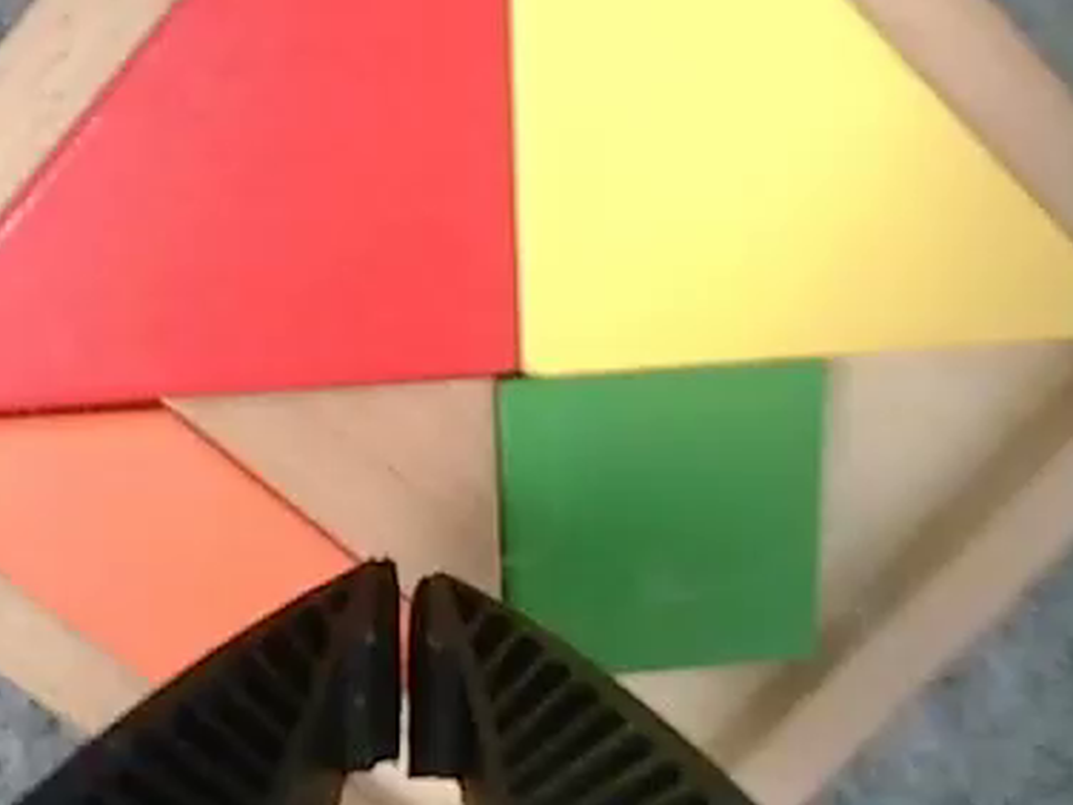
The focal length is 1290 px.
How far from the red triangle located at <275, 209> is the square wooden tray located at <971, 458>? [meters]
The red triangle located at <275, 209> lies at a distance from the square wooden tray located at <971, 458> of about 0.086 m.
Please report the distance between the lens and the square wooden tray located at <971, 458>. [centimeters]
Measured from the camera, the square wooden tray located at <971, 458> is 15.4 cm away.
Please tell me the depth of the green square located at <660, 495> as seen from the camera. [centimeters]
Along the camera's viewing axis, the green square located at <660, 495> is 14.3 cm out.
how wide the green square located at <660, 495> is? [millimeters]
The width across the green square located at <660, 495> works out to 35 mm.
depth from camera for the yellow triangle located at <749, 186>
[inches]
The yellow triangle located at <749, 186> sits 5.3 in from the camera.
